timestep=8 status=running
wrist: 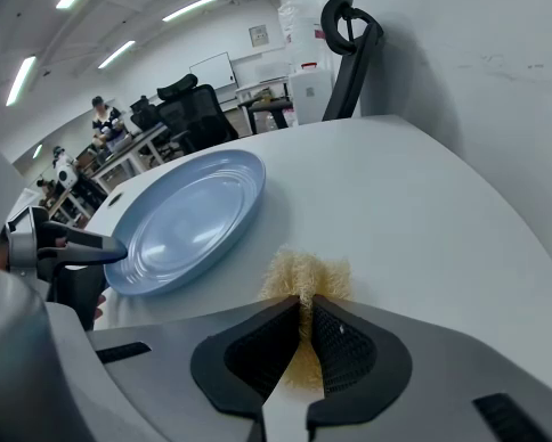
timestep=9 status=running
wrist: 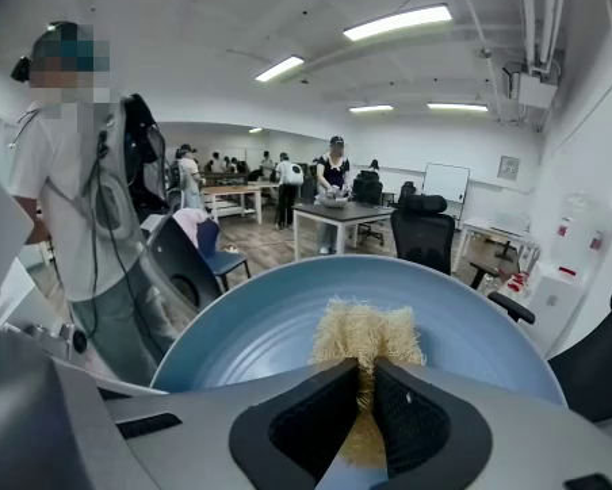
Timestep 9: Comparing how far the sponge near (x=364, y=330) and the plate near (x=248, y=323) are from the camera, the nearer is the sponge.
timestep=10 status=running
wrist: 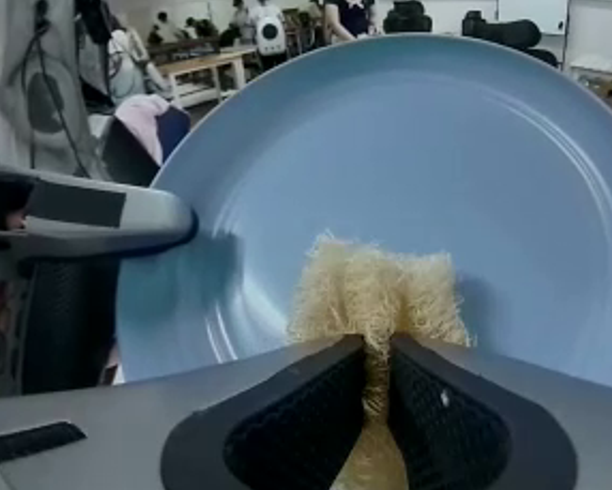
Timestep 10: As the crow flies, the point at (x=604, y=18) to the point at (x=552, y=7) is 790 mm.
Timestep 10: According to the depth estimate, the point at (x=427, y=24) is 2449 mm from the camera.
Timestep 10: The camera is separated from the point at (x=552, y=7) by 2967 mm.
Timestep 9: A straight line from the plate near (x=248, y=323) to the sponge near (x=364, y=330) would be 96 mm long.
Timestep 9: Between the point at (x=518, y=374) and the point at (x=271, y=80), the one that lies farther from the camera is the point at (x=271, y=80).
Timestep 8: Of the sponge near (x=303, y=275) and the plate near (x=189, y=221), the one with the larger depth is the plate.
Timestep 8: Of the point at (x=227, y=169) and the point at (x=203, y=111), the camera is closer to the point at (x=227, y=169).
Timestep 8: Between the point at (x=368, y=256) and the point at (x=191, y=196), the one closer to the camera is the point at (x=368, y=256).
